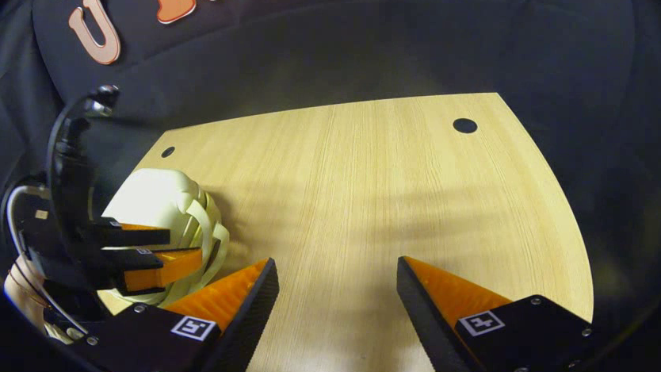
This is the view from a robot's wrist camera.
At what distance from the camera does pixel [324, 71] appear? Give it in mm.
Around 523 mm.

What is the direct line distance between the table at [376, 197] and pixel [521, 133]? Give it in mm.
355 mm

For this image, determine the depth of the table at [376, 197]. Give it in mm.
Approximately 420 mm.

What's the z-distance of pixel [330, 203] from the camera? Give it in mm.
That's 436 mm.

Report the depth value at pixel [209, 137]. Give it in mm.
It's about 684 mm away.

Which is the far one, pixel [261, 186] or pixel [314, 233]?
Pixel [261, 186] is farther.

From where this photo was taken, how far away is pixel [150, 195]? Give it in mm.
It's 332 mm away.

